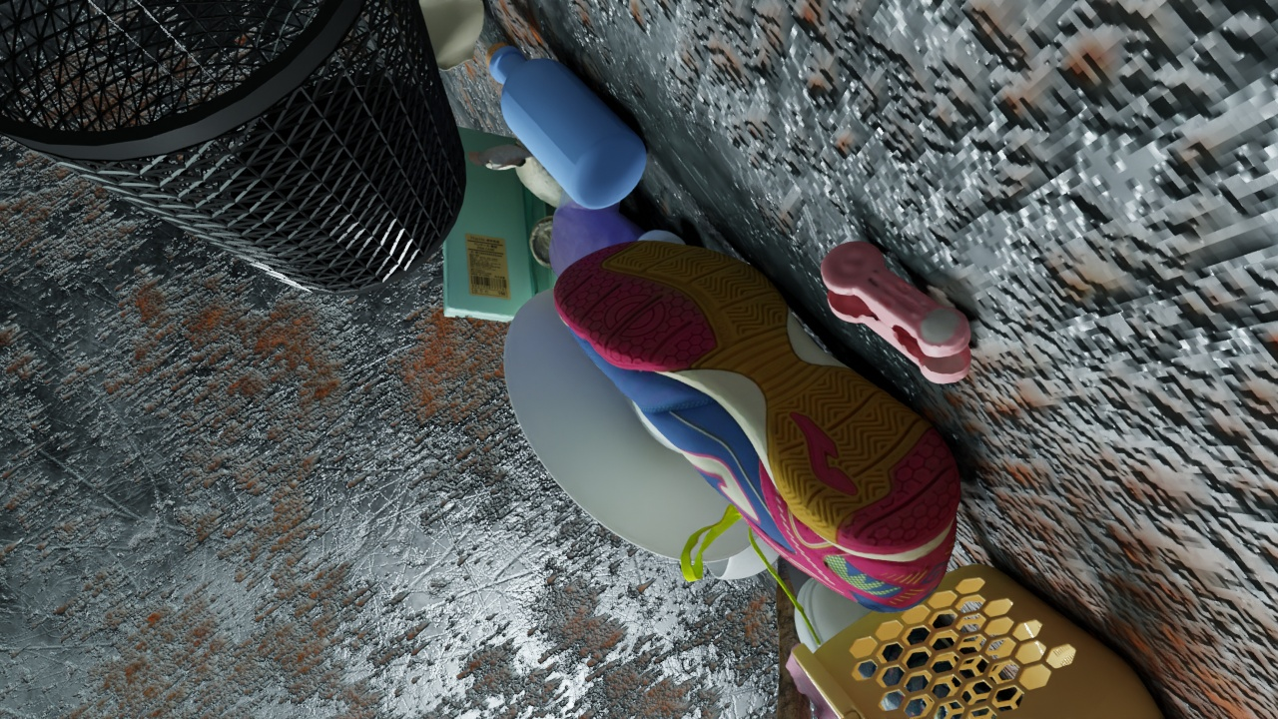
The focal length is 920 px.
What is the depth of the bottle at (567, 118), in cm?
51.5
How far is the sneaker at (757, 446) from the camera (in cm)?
43.9
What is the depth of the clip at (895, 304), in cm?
28.8
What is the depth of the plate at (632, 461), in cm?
63.4
